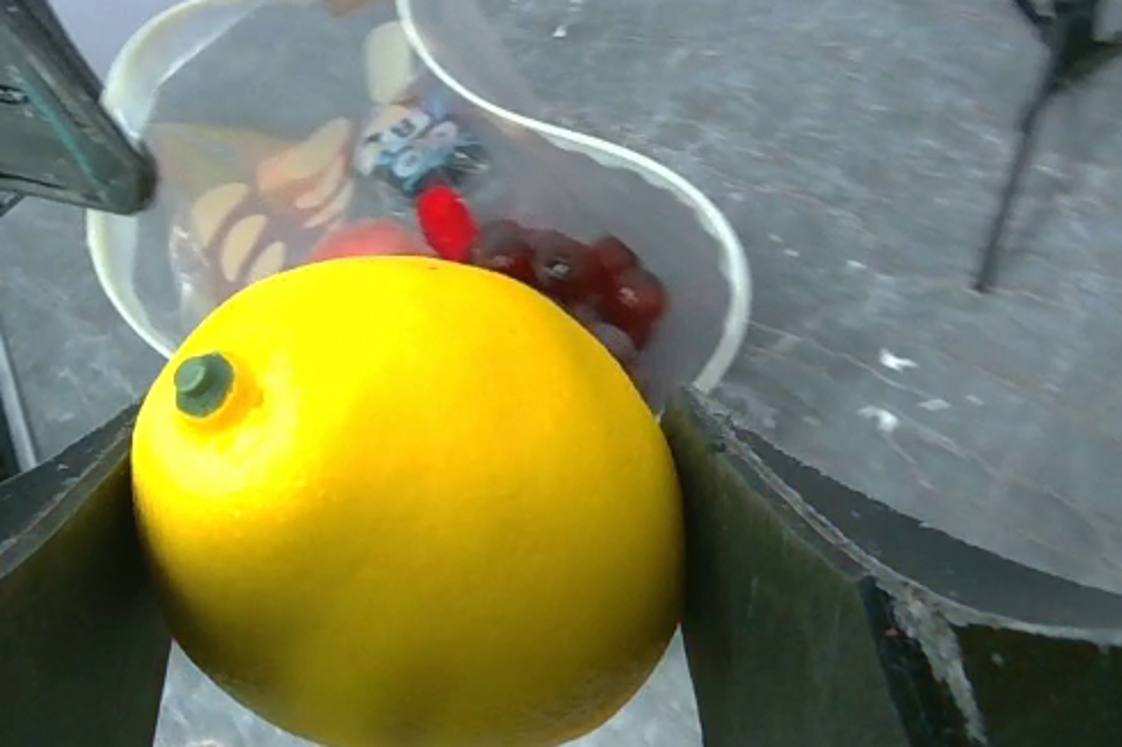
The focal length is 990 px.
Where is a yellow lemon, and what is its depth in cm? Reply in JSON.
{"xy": [412, 528], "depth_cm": 9.8}
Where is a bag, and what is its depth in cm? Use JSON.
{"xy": [332, 113], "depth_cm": 27.7}
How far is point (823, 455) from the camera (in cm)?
36.8
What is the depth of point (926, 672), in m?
0.068
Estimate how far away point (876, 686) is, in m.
0.075
